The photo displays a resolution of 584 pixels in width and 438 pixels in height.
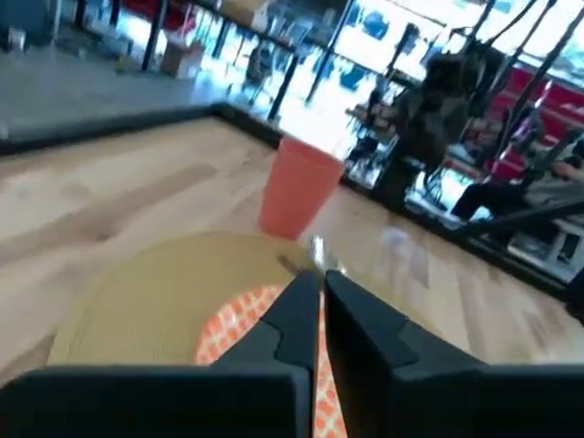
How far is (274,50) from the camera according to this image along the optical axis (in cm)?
342.5

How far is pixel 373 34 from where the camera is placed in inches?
126.58

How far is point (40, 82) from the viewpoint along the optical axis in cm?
251.3

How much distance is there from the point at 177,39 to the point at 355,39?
1.604m

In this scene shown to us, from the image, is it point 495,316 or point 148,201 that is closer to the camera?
point 148,201

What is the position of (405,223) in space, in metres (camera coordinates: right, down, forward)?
(0.199, 0.009, 0.696)

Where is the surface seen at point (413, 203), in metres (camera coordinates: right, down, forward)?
(0.228, -0.030, 0.741)

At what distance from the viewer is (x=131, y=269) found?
32.0 cm

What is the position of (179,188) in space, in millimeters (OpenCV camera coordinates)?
(-133, -36, 467)

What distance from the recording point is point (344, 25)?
10.629 feet

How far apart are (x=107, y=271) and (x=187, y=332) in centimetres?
8.2

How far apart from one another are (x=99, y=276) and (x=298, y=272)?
0.637 feet

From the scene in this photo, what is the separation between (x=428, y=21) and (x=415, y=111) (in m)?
3.059

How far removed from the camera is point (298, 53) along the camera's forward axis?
335.3 centimetres

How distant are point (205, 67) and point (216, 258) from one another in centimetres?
380.9

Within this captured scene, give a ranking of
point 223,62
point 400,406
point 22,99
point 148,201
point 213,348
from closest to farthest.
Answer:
point 400,406, point 213,348, point 148,201, point 22,99, point 223,62

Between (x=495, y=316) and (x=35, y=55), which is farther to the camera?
(x=35, y=55)

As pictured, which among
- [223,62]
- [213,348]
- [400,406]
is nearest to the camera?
[400,406]

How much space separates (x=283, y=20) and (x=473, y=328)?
3.381 metres

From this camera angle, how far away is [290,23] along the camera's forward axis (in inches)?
130.37

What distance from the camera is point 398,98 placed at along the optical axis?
0.553m

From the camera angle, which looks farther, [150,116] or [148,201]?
[150,116]

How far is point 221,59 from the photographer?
12.130 ft
